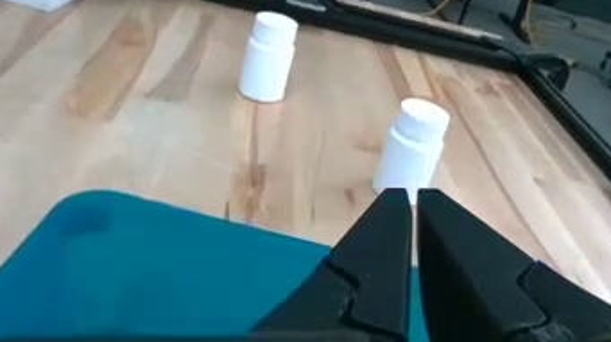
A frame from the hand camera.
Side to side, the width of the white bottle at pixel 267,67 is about 39 mm.
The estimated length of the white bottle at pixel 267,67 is 75 mm.
